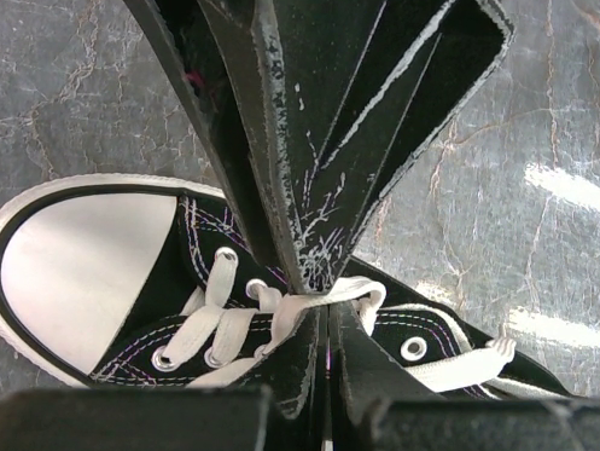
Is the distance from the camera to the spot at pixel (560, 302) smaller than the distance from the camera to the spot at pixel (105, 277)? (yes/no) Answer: no
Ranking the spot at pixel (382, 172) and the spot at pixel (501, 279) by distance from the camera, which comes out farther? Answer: spot at pixel (501, 279)
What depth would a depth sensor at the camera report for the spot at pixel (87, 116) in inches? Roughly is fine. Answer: 8
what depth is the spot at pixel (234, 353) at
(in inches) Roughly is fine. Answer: 6
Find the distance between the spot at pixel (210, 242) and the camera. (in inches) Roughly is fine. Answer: 7
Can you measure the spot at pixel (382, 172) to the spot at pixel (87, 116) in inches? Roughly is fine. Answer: 6
